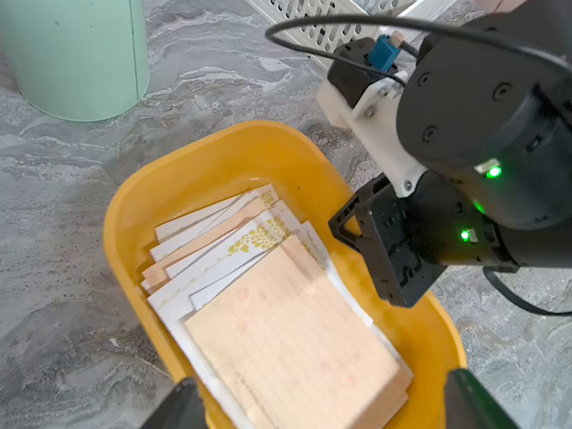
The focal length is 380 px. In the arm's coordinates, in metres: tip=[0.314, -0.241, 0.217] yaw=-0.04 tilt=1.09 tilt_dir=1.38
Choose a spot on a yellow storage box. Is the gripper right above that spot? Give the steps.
Yellow storage box: at (201, 158)
Spot straight below the gripper: (239, 425)
Error right in the image ≈ -0.052 m
Error up in the image ≈ 0.152 m
Image right, in the arm's axes = (cos(yaw), sin(yaw)) = (cos(-0.04), sin(-0.04)) = (0.999, -0.040)
Image up, in the arm's axes = (-sin(yaw), cos(yaw)) = (0.040, 0.999)
Move = error right * image right + error up * image up = -0.052 * (0.999, -0.040) + 0.152 * (0.040, 0.999) = (-0.046, 0.154) m
Target = tip + move = (0.314, -0.241) + (-0.046, 0.154) = (0.268, -0.087) m
Length of the move = sqrt((-0.046)^2 + 0.154^2) = 0.161 m
Lined up (within 0.02 m)? 0.161 >= 0.02, so no
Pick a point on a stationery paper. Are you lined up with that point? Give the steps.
Stationery paper: at (297, 342)
Spot straight below the gripper: (239, 425)
Error right in the image ≈ 0.036 m
Error up in the image ≈ 0.049 m
Image right, in the arm's axes = (cos(yaw), sin(yaw)) = (cos(-0.04), sin(-0.04)) = (0.999, -0.040)
Image up, in the arm's axes = (-sin(yaw), cos(yaw)) = (0.040, 0.999)
Move = error right * image right + error up * image up = 0.036 * (0.999, -0.040) + 0.049 * (0.040, 0.999) = (0.038, 0.048) m
Target = tip + move = (0.314, -0.241) + (0.038, 0.048) = (0.352, -0.193) m
Length of the move = sqrt(0.038^2 + 0.048^2) = 0.061 m
Lined up (within 0.02 m)? 0.061 >= 0.02, so no
